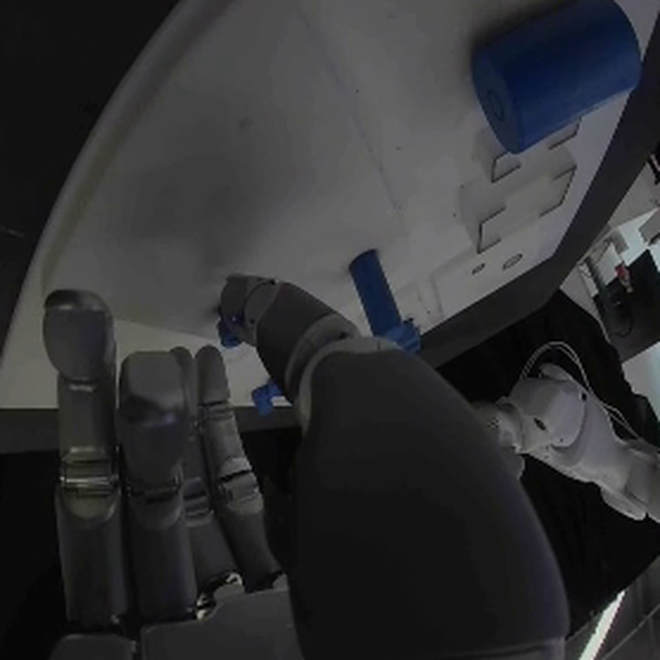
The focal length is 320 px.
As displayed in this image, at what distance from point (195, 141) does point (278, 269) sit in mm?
68

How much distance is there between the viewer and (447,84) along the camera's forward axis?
103 millimetres

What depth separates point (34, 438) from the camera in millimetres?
166

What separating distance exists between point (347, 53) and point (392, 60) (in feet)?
0.05

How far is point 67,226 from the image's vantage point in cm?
7.8

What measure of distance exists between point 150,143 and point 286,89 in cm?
3.4

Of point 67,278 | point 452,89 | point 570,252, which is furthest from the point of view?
point 570,252

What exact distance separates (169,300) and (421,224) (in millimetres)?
135

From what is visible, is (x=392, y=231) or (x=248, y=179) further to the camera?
(x=392, y=231)

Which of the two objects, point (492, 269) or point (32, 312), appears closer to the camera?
point (32, 312)

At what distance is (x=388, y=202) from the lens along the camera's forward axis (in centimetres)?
13.5

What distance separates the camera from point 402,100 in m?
0.10

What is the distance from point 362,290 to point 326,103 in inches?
3.39

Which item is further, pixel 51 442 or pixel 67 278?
pixel 51 442

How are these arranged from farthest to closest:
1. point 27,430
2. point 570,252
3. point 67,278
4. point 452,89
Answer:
point 570,252, point 27,430, point 452,89, point 67,278

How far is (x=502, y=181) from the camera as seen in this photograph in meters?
0.15

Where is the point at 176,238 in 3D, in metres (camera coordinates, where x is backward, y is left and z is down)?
(-0.094, 0.047, -0.024)

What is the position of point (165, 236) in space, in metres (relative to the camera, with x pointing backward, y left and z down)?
(-0.090, 0.050, -0.025)

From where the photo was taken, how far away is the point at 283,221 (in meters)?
0.11

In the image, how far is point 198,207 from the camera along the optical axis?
0.09m

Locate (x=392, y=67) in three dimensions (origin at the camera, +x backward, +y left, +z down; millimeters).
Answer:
(-91, -21, -67)

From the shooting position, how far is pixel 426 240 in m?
0.20
